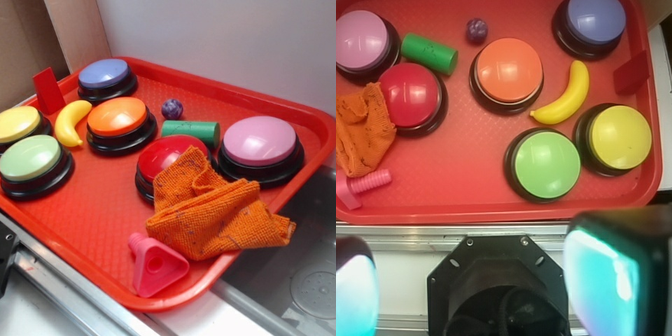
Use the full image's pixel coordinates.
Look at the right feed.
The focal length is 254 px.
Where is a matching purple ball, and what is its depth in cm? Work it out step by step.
Pixel: (477, 29)
Edges: (465, 31), (488, 31)
Size in the image = 488 - 465 = 23 px
Real size ≈ 2.6 cm
Depth = focal length × real size / size in the image = 254 × 2.6 / 23 = 28.7 cm
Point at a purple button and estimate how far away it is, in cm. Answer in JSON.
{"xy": [596, 14], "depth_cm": 28.0}
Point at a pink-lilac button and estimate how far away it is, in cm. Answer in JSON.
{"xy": [357, 41], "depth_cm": 27.6}
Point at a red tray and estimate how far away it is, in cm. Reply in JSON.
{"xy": [487, 204], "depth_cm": 29.6}
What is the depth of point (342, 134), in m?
0.27
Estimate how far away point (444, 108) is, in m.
0.29
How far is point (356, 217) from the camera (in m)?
0.28
